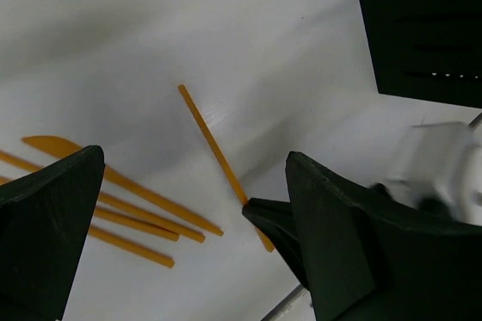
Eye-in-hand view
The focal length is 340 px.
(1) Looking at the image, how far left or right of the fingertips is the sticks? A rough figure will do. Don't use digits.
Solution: left sixty-two millimetres
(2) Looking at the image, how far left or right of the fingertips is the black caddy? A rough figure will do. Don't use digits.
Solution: right two hundred one millimetres
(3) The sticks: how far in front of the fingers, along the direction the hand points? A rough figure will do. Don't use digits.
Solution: thirty millimetres
